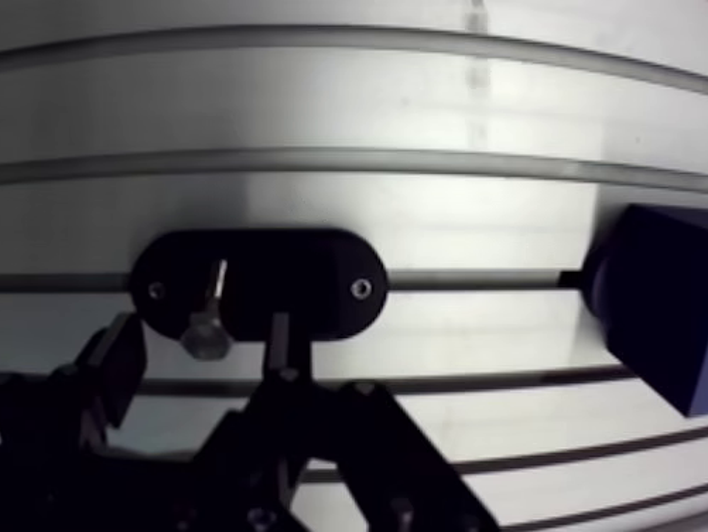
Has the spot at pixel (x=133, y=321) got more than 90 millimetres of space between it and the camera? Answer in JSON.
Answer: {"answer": true}
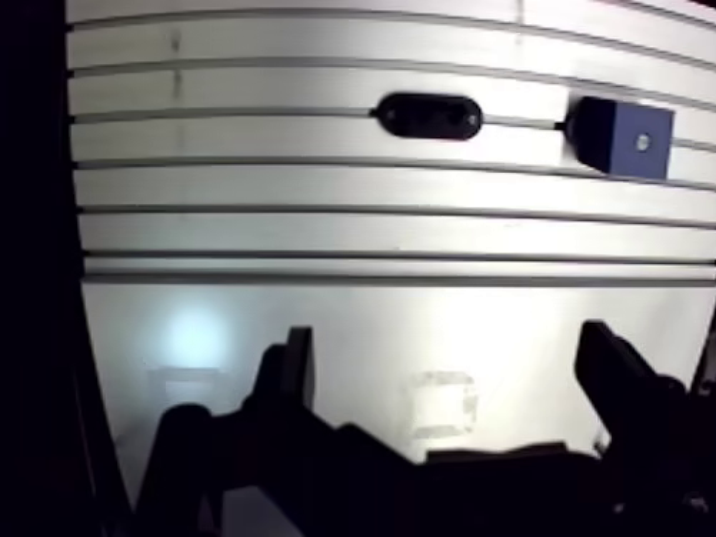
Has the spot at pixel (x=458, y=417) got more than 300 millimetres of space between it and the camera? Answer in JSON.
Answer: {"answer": true}
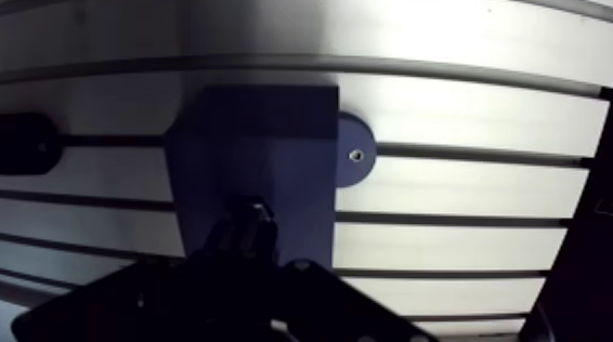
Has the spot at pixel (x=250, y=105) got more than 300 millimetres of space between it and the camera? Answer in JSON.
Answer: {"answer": false}
